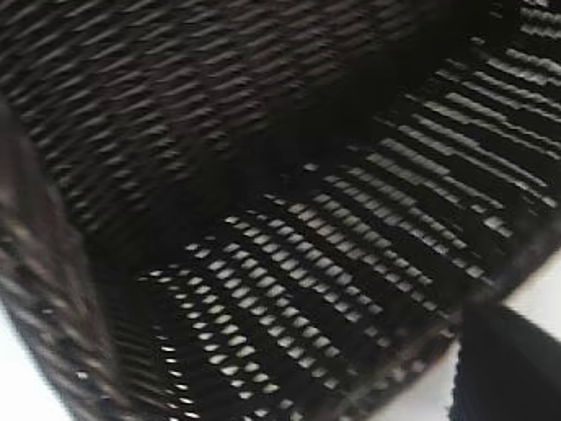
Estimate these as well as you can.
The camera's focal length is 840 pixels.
Prompt: which of point (57, 369) and point (309, 51) does the camera see from farther away
Response: point (309, 51)

Prompt: Let me know the depth of point (212, 307). In inches, please.
Response: 13.5

Prompt: What is the Euclidean distance between point (212, 307) and point (113, 214) in inches?
Response: 2.2

Prompt: Compute the depth of point (263, 87) in camera coordinates. In inches, please.
Response: 14.2

Prompt: How far away does point (511, 36) sit from the point where this was shot in inches?
Response: 17.1

Prompt: What's the range from the camera to point (113, 214) in inches?
Response: 13.4

Prompt: distance camera point (387, 2)
In inches, please.
Response: 15.3

